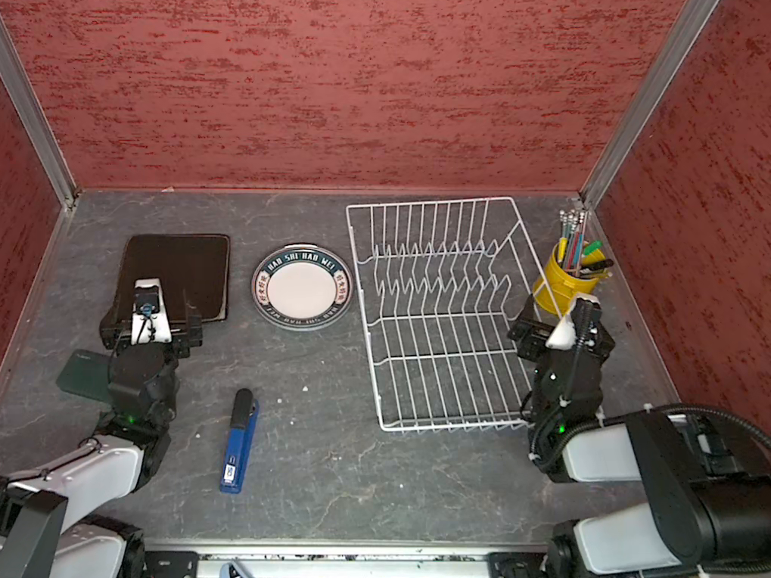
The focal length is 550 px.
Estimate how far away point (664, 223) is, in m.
1.05
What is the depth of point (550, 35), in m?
0.99
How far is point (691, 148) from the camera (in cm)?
97.6
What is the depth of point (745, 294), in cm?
85.1
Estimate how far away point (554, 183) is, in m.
1.28
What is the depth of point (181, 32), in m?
0.98
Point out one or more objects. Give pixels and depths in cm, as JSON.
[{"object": "white wire dish rack", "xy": [446, 311], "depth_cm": 102.0}, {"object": "green sponge", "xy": [107, 377], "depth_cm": 63.5}, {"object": "blue black stapler", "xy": [245, 408], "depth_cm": 87.1}, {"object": "pens in cup", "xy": [579, 256], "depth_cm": 100.5}]
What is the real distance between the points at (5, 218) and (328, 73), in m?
0.67
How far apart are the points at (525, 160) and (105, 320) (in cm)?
93.9
